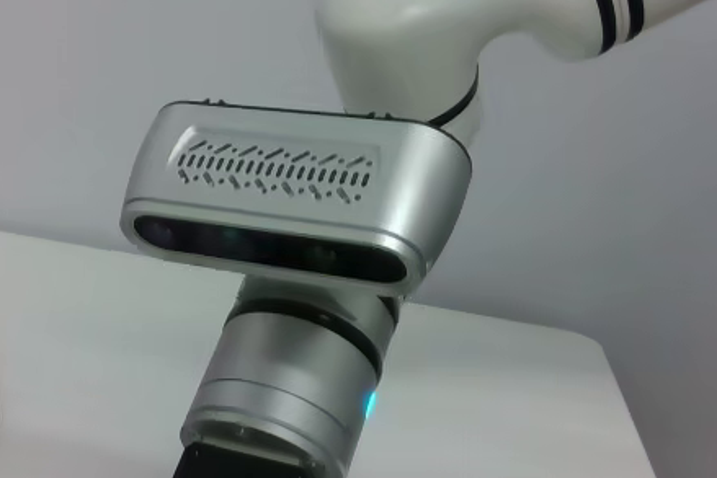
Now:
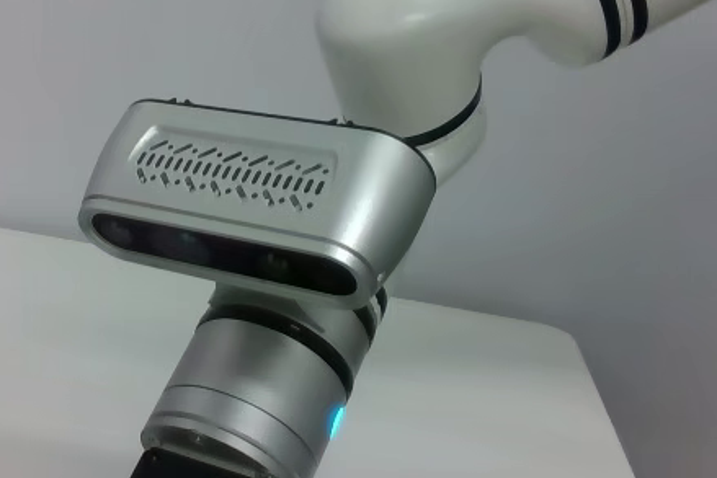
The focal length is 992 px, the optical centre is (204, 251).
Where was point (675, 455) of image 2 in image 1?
[704, 463]
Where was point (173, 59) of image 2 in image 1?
[200, 70]
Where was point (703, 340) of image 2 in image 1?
out of view
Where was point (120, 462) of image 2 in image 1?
[151, 465]
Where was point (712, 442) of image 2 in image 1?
out of view
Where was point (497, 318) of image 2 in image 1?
[523, 325]
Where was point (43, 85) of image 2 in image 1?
[72, 96]
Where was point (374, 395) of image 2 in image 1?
[398, 401]
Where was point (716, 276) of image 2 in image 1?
out of view
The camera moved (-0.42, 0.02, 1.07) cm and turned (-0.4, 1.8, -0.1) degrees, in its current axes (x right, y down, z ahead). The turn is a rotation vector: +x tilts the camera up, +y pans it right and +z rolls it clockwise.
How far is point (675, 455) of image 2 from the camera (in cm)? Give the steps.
Same point in image 1: (704, 463)
Lens distortion: small
With the camera's turn undone = (704, 463) rotated by (0.4, -1.8, 0.1) degrees = (664, 453)
Shift in x = 664 − 675 = -11 px
Pixels from centre = 664 − 204 = 460 px
Depth = (focal length × move right − pixels from centre × move ahead) / shift = (992 × (-0.42) − 460 × 1.07) / (-11) = (-416.64 − 492.2) / (-11) = -908.84 / (-11) = 82.6 cm
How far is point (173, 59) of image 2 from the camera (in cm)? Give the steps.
Same point in image 1: (200, 70)
Lens distortion: small
With the camera's turn undone = (200, 70) rotated by (0.4, -1.8, 0.1) degrees = (169, 63)
Shift in x = 169 − 173 = -4 px, too small to triangulate
Estimated depth ≈ 82.3 cm
